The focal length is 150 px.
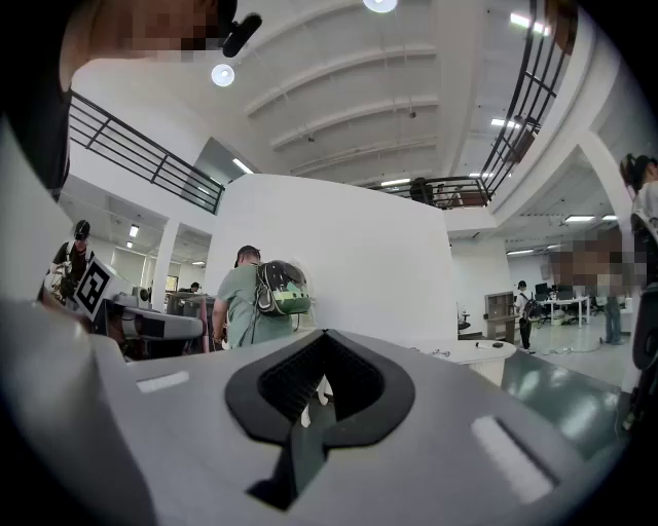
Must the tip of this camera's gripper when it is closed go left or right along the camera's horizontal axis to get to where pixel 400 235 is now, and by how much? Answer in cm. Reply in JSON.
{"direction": "right", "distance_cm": 75.1}

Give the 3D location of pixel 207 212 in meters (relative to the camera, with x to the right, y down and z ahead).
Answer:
(-2.712, -1.046, 2.909)

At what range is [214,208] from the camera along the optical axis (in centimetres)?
317.7

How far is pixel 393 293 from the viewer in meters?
1.410

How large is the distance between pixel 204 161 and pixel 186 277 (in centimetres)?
521.7

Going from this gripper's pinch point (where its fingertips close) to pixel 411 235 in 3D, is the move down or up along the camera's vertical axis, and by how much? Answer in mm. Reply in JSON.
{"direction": "up", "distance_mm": 286}

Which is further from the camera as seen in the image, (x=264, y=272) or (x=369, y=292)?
(x=369, y=292)

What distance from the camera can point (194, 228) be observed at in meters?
2.702

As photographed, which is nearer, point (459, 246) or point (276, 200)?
point (276, 200)

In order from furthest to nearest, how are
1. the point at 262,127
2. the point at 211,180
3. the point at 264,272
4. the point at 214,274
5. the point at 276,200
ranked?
the point at 262,127 > the point at 211,180 > the point at 214,274 > the point at 276,200 > the point at 264,272

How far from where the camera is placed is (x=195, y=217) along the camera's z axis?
2.689m

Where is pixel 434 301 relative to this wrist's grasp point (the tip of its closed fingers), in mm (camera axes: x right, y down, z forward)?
(992, 345, 1144)

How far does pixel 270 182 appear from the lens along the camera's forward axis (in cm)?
251.7

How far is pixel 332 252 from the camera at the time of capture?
68.76 inches

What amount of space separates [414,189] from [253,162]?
508.8cm

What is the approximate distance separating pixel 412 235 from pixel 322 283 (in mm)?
1081

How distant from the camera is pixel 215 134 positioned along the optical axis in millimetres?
3052

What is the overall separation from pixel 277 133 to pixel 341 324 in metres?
6.067

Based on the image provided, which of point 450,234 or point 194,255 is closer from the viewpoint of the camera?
point 450,234

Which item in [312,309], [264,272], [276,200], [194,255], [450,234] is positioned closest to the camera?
[264,272]

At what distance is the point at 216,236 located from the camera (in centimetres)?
286.2

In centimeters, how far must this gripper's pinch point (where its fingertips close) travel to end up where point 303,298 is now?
90.5

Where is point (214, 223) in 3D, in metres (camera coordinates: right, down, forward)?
(-2.590, -0.804, 3.051)

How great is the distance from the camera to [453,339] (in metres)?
1.089

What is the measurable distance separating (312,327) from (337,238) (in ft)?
3.306

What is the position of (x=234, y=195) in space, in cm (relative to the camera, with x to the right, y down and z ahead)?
(-200.6, -136.0, 293.7)

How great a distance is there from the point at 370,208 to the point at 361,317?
3.939 feet
